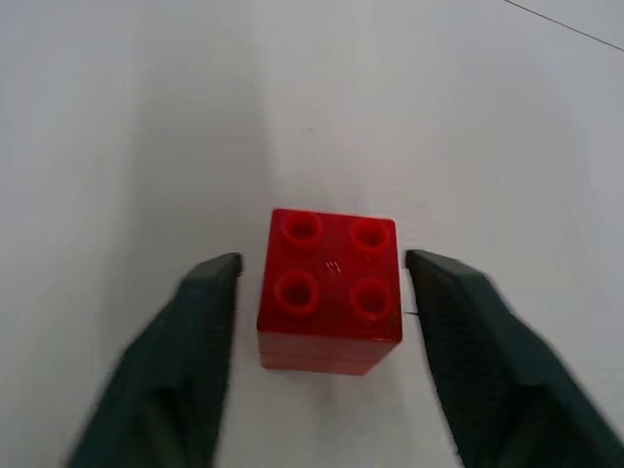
- In the real world, how wide is the red cube?
A: 18 mm B: 31 mm
- B
- Quick one: depth of the red cube?
A: 88 mm B: 143 mm
- A
